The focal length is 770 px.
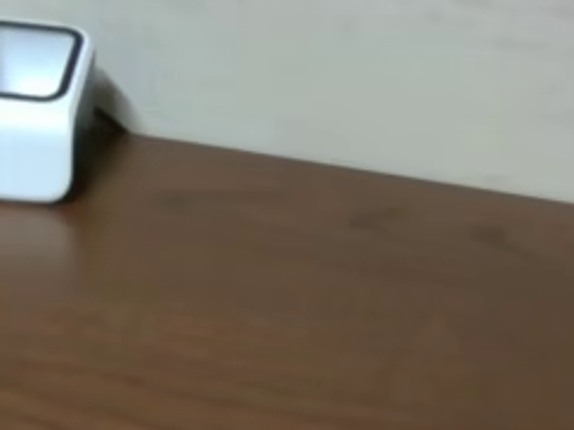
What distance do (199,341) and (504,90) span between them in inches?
12.58

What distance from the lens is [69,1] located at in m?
0.59

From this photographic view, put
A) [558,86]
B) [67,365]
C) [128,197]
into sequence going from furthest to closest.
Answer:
[558,86] > [128,197] > [67,365]

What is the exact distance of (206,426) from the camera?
337 mm

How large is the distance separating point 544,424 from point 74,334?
23.7 centimetres

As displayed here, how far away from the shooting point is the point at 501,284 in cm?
47.7

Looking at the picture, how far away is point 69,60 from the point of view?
1.716 feet

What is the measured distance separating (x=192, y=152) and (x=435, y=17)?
0.686ft

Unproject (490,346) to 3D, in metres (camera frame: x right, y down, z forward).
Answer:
(0.112, 0.073, 0.417)

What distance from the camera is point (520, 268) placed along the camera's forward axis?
49.9 cm

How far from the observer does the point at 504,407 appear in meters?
0.37

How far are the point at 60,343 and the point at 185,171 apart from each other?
0.22 meters

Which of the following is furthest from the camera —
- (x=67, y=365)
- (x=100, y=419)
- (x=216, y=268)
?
(x=216, y=268)

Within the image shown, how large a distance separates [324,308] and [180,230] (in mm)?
116

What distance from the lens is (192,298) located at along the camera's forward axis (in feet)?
1.40

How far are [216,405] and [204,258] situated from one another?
0.13 meters

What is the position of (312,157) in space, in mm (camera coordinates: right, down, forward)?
(21, -45, 618)

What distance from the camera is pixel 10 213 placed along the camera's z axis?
489mm

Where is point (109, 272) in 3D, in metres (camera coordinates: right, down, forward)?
(-0.102, 0.034, 0.442)

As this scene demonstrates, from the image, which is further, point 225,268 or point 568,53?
point 568,53

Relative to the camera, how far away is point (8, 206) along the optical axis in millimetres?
497

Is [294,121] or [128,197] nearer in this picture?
[128,197]

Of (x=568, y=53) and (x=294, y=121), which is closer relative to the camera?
(x=568, y=53)
